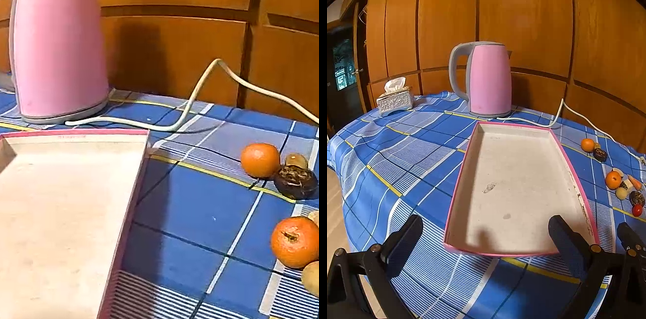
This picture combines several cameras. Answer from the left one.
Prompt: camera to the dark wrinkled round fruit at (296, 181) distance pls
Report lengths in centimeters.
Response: roughly 31.9 centimeters

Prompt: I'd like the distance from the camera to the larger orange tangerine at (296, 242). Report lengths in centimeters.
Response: roughly 22.6 centimeters

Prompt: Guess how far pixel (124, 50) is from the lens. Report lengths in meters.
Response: roughly 0.622 meters

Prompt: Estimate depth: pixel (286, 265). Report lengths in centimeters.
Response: roughly 24.1 centimeters

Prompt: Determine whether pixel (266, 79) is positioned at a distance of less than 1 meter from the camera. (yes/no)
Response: yes

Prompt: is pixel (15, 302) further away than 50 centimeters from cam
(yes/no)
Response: no

